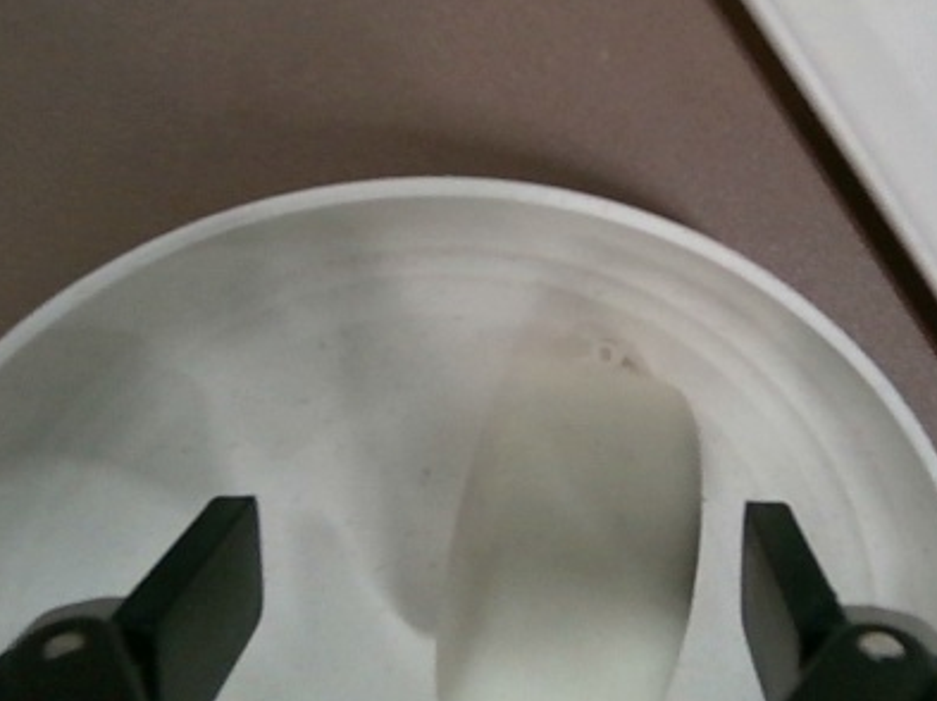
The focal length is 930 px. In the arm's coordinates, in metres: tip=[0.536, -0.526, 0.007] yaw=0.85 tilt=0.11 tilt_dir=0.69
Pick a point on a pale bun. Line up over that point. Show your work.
Pale bun: pixel (566, 563)
Going straight down, the gripper lands at: (500, 564)
Gap right in the image ≈ 0.008 m
Gap up in the image ≈ 0.015 m
Image right, in the arm's axes = (cos(yaw), sin(yaw)) = (cos(0.85), sin(0.85)) = (0.660, 0.751)
Image up, in the arm's axes = (-sin(yaw), cos(yaw)) = (-0.751, 0.660)
Move = gap right · image right + gap up · image up = 0.008 · (0.660, 0.751) + 0.015 · (-0.751, 0.660) = (-0.006, 0.016) m
New position = tip + move = (0.536, -0.526) + (-0.006, 0.016) = (0.530, -0.510) m
Length of the move = √((-0.006)² + 0.016²) = 0.017 m
Lined up before moving (within 0.02 m)? 0.017 < 0.02, so yes
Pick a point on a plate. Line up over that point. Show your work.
Plate: pixel (146, 375)
Going straight down, the gripper lands at: (500, 564)
Gap right in the image ≈ -0.059 m
Gap up in the image ≈ 0.037 m
Image right, in the arm's axes = (cos(yaw), sin(yaw)) = (cos(0.85), sin(0.85)) = (0.660, 0.751)
Image up, in the arm's axes = (-sin(yaw), cos(yaw)) = (-0.751, 0.660)
Move = gap right · image right + gap up · image up = -0.059 · (0.660, 0.751) + 0.037 · (-0.751, 0.660) = (-0.067, -0.020) m
New position = tip + move = (0.536, -0.526) + (-0.067, -0.020) = (0.469, -0.546) m
Length of the move = √((-0.067)² + (-0.020)²) = 0.070 m
Lined up before moving (within 0.02 m)? 0.070 ≥ 0.02, so no
